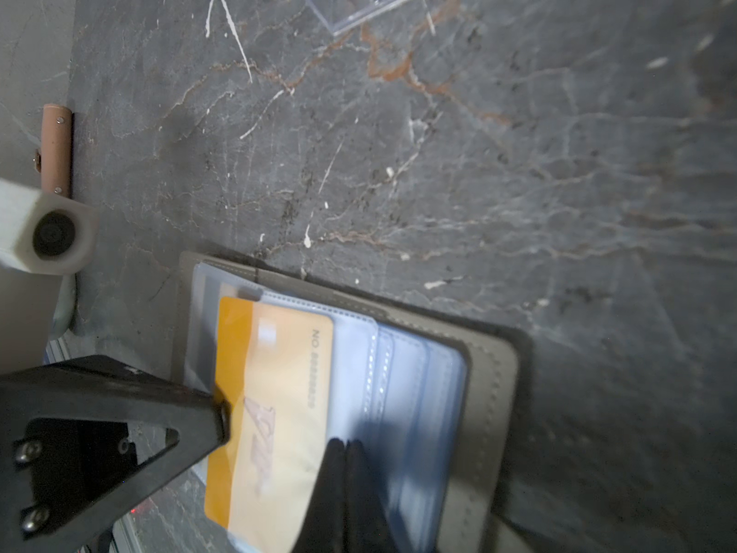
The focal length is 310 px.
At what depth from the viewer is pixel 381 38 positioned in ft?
0.328

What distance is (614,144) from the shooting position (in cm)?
6.8

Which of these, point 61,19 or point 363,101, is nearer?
point 363,101

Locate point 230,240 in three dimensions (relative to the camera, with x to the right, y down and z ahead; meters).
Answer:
(-0.068, -0.017, 0.148)

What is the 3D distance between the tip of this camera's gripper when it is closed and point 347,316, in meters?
0.039

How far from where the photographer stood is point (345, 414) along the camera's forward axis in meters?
0.101

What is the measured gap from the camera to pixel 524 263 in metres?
0.077

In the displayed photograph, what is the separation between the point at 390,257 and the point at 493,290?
0.031m

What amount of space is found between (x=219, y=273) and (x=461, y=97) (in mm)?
123

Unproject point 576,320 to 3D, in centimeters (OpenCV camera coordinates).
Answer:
(4.5, 0.9, 7.1)

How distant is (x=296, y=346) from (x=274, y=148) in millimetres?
78

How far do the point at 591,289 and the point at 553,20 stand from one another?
0.058 m

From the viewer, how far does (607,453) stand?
0.223 feet

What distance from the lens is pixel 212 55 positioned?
15.9 cm

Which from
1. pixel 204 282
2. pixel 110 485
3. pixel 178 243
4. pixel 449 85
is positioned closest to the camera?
pixel 449 85

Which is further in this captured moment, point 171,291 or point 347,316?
point 171,291

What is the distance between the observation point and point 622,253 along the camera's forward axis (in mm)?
67

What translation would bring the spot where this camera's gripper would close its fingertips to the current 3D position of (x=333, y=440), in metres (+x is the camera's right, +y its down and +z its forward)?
(-0.005, -0.006, -0.004)

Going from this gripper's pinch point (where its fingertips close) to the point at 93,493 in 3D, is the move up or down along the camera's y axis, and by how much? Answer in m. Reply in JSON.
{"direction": "down", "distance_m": 0.029}

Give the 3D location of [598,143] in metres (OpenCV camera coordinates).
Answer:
(0.049, -0.026, 0.069)

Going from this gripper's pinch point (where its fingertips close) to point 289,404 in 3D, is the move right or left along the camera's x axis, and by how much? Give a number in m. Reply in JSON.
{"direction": "left", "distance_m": 0.024}

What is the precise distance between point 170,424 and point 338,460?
0.075m

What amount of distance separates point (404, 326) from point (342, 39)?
3.76 inches

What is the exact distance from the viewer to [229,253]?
14.8 centimetres

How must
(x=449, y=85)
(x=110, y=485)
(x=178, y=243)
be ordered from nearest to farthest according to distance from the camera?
(x=449, y=85), (x=110, y=485), (x=178, y=243)

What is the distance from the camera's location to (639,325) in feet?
0.215

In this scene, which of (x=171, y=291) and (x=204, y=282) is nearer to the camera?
(x=204, y=282)
